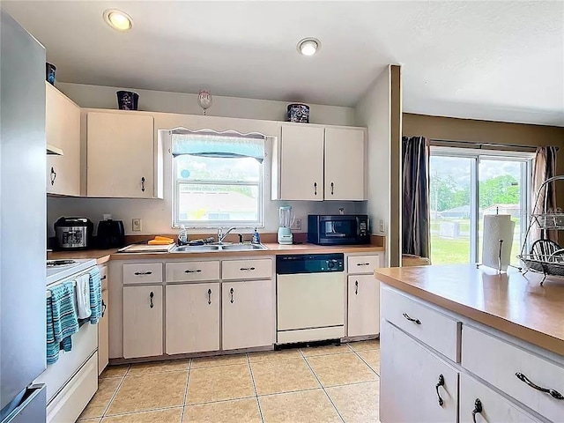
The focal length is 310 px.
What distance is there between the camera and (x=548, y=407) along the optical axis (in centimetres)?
77

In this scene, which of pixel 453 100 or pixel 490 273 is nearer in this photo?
pixel 490 273

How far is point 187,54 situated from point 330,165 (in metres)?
1.58

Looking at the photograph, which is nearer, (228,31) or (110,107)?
(228,31)

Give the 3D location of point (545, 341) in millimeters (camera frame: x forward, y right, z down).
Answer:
(762, 641, 317)

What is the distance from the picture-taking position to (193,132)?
115 inches

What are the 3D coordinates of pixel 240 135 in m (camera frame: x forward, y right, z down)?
(3.01, -0.40, -0.73)

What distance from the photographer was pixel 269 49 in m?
2.53

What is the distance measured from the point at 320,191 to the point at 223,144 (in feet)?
3.48

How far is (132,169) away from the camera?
266 cm

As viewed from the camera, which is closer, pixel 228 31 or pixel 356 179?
pixel 228 31

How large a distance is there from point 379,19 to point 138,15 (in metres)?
1.69

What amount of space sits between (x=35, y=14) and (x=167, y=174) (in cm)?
144

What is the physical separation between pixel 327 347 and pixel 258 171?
5.94ft

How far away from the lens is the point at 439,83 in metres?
3.04

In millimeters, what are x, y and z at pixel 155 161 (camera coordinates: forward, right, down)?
(2721, -1101, -434)

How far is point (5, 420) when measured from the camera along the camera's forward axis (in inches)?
35.6

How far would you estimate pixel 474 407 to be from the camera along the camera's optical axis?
991 millimetres

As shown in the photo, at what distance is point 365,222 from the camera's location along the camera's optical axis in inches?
119

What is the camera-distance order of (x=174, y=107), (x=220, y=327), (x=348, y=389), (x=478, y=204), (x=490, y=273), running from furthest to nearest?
1. (x=478, y=204)
2. (x=174, y=107)
3. (x=220, y=327)
4. (x=348, y=389)
5. (x=490, y=273)

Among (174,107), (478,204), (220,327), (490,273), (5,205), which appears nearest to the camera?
(5,205)

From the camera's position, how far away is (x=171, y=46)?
2.44 meters

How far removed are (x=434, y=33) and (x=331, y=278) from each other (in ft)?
6.92
